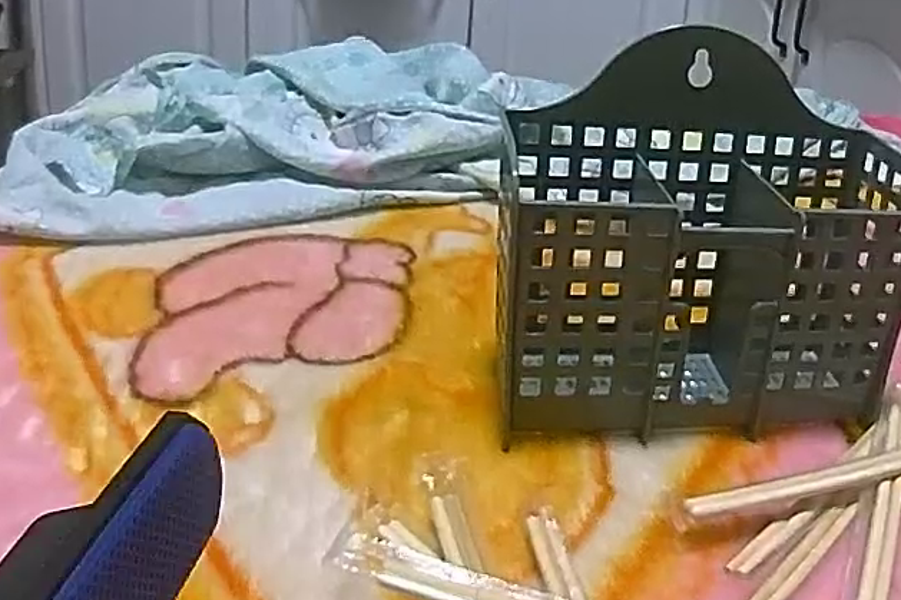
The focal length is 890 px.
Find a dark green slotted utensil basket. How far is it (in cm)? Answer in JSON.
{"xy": [708, 254], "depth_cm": 35.3}
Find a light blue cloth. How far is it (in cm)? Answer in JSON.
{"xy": [191, 145], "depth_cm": 53.7}
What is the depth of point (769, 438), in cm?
37.3
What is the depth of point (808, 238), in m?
0.342
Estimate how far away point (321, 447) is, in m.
0.337
